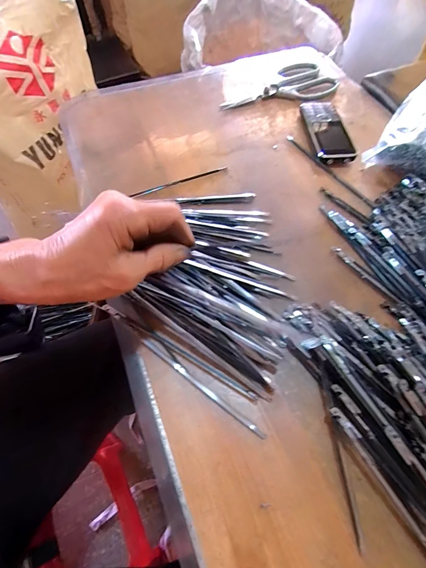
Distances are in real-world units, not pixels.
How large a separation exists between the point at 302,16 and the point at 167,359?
82.6 cm

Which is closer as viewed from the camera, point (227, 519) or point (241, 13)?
point (227, 519)

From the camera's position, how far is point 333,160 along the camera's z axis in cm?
40.4

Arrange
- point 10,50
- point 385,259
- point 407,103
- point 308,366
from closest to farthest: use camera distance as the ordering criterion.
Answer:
1. point 308,366
2. point 385,259
3. point 407,103
4. point 10,50

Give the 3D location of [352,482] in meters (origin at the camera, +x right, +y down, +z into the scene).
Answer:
(0.109, 0.155, 0.234)

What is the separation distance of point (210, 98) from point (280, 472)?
1.672 feet

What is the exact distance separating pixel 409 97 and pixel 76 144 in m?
0.479

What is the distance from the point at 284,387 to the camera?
27.1cm

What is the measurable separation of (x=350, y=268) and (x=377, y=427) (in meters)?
0.163

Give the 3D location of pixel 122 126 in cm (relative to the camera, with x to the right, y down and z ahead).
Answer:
(-13.6, -23.8, 45.3)

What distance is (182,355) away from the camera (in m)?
0.283

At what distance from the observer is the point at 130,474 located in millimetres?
739

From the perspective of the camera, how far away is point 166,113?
457 millimetres

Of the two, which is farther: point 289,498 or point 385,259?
point 385,259

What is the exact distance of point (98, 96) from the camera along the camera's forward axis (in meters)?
0.491

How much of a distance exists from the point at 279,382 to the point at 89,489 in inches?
28.18

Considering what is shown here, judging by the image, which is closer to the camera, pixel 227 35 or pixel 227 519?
pixel 227 519

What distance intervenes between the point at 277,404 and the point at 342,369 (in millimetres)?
63

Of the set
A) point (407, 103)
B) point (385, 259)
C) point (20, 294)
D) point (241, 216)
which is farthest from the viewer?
point (407, 103)

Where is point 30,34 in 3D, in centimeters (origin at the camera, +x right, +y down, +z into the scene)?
(-35.6, -48.5, 58.5)

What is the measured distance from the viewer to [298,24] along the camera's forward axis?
2.286 feet

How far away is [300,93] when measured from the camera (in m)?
0.480

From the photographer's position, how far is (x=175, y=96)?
1.580 ft
